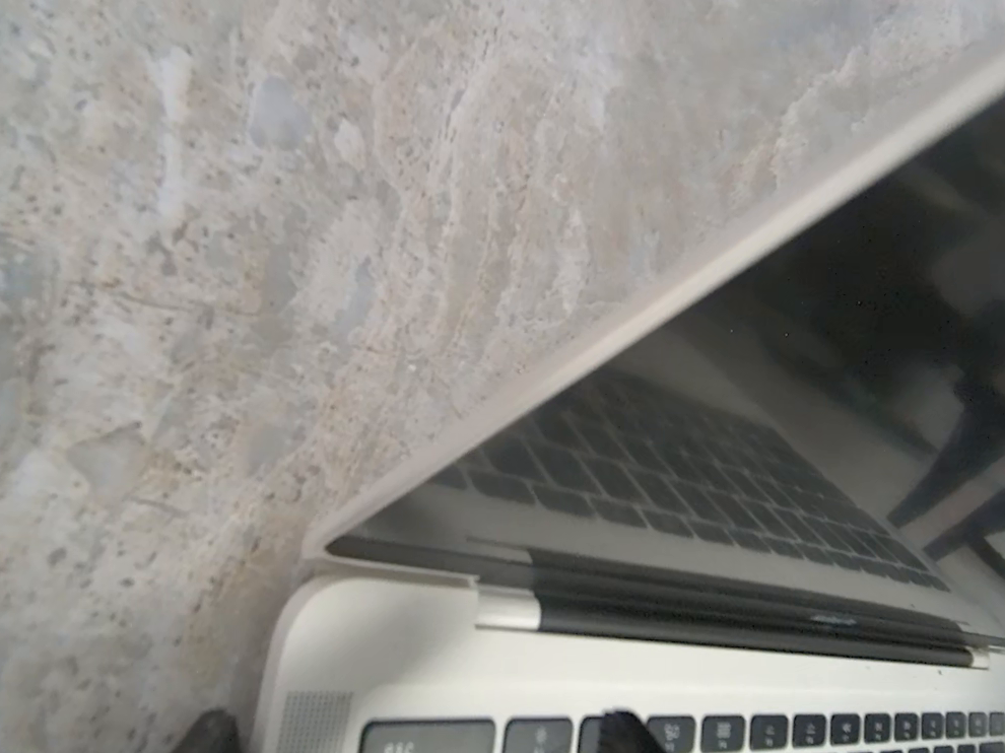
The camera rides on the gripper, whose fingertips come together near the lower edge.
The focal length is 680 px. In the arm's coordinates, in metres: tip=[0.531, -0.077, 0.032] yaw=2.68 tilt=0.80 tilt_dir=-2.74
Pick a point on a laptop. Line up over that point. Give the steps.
Laptop: pixel (961, 427)
Going straight down, the gripper lands at: (393, 716)
Gap right in the picture: about 0.040 m
Gap up in the picture: about 0.040 m
Picture right, in the arm's axes = (cos(yaw), sin(yaw)) = (cos(2.68), sin(2.68)) = (-0.895, 0.445)
Picture up, in the arm's axes = (-sin(yaw), cos(yaw)) = (-0.445, -0.895)
Move = gap right * picture right + gap up * picture up = 0.040 * (-0.895, 0.445) + 0.040 * (-0.445, -0.895) = (-0.054, -0.018) m
Target = tip + move = (0.531, -0.077) + (-0.054, -0.018) = (0.477, -0.095) m
Length of the move = sqrt((-0.054)^2 + (-0.018)^2) = 0.057 m
Lined up to begin with (within 0.02 m)? 0.057 >= 0.02, so no
